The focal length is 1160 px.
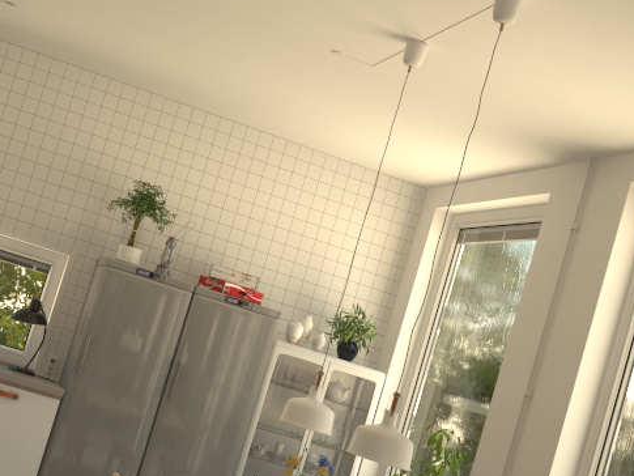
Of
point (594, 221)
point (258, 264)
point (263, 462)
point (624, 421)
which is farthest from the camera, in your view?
point (258, 264)

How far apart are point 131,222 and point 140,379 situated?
1104mm

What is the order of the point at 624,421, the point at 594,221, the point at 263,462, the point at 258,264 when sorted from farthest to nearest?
1. the point at 258,264
2. the point at 263,462
3. the point at 594,221
4. the point at 624,421

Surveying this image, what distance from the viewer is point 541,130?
18.9ft

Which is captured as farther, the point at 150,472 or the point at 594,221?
the point at 150,472

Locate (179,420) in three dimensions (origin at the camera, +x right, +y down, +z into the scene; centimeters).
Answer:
(-84, 111, 701)

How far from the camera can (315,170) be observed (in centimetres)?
786

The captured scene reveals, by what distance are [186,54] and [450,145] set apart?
61.9 inches

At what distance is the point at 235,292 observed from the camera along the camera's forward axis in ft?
23.7

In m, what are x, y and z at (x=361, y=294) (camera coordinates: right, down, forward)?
(0.30, 0.39, 7.93)

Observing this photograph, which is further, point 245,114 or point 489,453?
point 245,114

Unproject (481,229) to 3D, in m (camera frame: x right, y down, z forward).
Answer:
(1.04, -0.05, 7.49)

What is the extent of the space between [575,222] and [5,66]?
12.0 ft

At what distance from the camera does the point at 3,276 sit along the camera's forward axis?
7.40 m

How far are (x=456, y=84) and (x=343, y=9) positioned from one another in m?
0.83

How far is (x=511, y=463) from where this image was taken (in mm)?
5816

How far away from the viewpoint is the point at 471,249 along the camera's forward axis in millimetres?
7541

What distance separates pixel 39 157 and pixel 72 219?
44 centimetres

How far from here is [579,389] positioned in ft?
18.1

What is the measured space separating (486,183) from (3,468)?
3.37 metres

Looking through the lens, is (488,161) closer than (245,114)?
Yes

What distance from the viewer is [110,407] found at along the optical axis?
271 inches

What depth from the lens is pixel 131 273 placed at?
695cm
